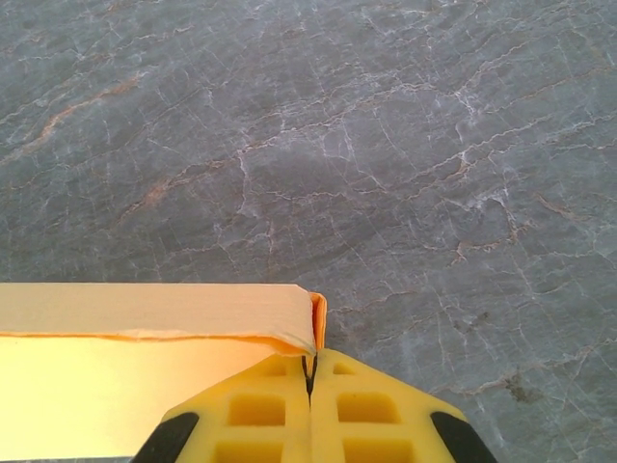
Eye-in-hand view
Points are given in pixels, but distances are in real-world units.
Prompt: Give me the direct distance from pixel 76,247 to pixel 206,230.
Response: 9.0 cm.

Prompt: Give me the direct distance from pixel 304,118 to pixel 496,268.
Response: 15.0 cm.

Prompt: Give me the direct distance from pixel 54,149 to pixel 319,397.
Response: 29.4 cm.

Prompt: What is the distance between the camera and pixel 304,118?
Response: 25.1 cm.

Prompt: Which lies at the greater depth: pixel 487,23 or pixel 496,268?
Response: Pixel 487,23.

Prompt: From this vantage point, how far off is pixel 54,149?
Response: 27.4 cm.

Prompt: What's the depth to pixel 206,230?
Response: 23.4 cm.

